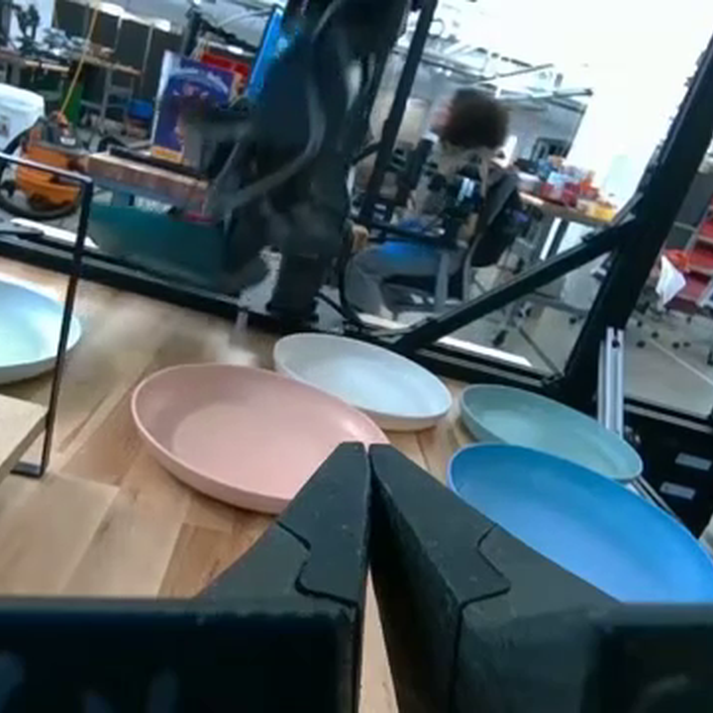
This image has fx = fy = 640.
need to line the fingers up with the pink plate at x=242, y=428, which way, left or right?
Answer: Left for the pink plate at x=242, y=428.
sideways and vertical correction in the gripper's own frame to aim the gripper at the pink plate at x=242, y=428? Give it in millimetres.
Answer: You'd move 71 millimetres to the left and 176 millimetres down.
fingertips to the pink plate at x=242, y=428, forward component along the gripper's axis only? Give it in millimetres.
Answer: Something like 381 millimetres.
